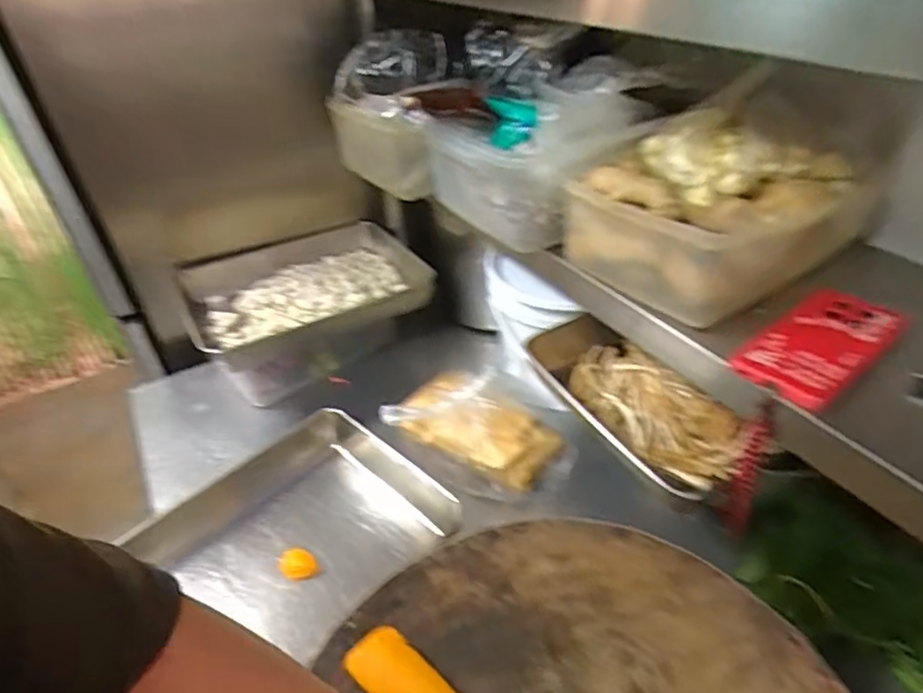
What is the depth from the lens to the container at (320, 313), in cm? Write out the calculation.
Edge pixels: (188, 335), (435, 275)
Real span across the view ≈ 41.9 cm
Span in pixels = √((435 − 188)² + (335 − 275)²) = 254 px
Focal length ≈ 600 px
Depth = focal length × real span / span in pixels = 600 × 41.9 / 254 = 99.0 cm
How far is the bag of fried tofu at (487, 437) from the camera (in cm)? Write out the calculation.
Edge pixels: (426, 382), (551, 486)
Real span across the view ≈ 20.7 cm
Span in pixels = √((551 − 426)² + (486 − 382)²) = 163 px
Depth = focal length × real span / span in pixels = 600 × 20.7 / 163 = 76.2 cm
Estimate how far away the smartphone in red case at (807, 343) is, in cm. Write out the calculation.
Edge pixels: (729, 364), (906, 323)
Real span across the view ≈ 15.1 cm
Span in pixels = √((906 − 729)² + (364 − 323)²) = 182 px
Depth = focal length × real span / span in pixels = 600 × 15.1 / 182 = 49.8 cm
